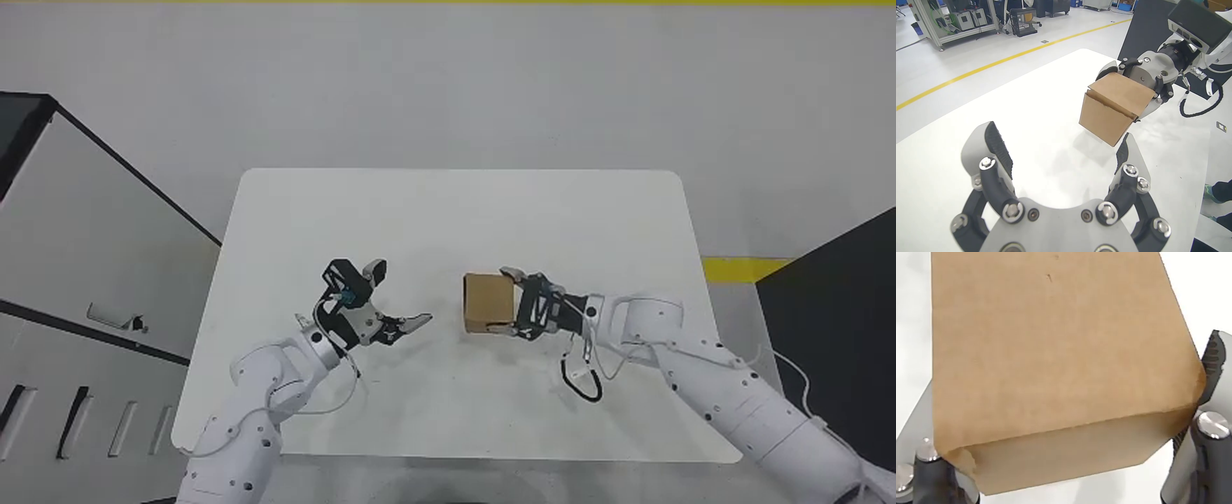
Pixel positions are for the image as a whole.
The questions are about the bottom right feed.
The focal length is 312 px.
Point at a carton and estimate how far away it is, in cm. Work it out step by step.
Pixel: (1050, 317)
Edge pixels: (932, 358), (1195, 348)
Size in the image = sqrt((1195 - 932)^2 + (358 - 348)^2) = 263 px
Real size: about 7.8 cm
Depth = focal length * real size / size in the image = 312 * 7.8 / 263 = 9.3 cm
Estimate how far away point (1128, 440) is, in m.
0.107
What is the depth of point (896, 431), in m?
0.213
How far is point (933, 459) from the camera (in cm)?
8.2
